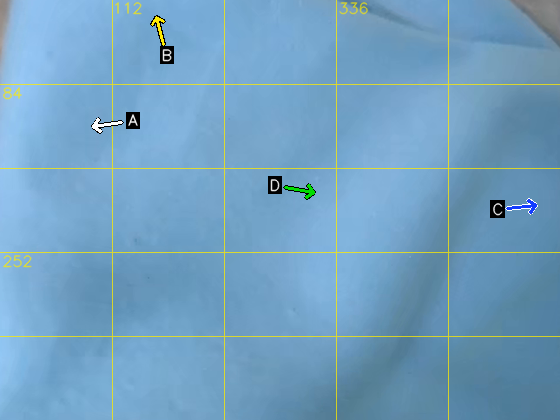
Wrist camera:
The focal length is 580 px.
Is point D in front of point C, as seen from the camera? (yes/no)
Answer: Yes
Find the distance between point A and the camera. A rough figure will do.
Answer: The camera is 11 cm from point A.
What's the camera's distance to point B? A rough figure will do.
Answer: It's roughly 11 cm from the lens.
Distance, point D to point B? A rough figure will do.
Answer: My estimate is 4 cm.
